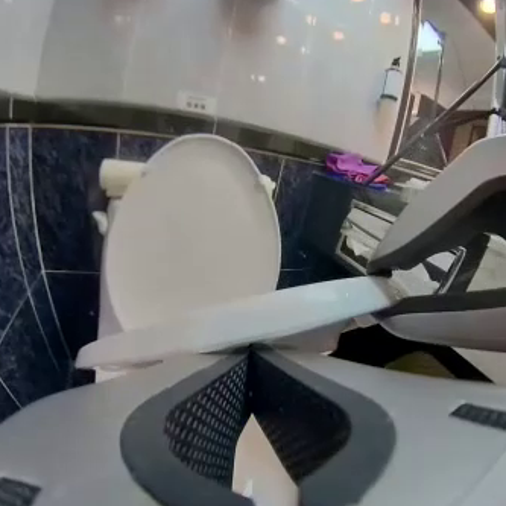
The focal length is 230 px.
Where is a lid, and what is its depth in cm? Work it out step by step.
Location: (195, 236)
Edge pixels: (104, 249), (271, 201)
Apparent span = sqrt((271 - 104)**2 + (249 - 201)**2) = 174 px
Physical span ~ 33.1 cm
Distance = focal length * physical span / apparent span = 230 * 33.1 / 174 = 43.8 cm
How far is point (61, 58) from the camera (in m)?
0.368
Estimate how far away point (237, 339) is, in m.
0.095
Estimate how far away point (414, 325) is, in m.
0.086
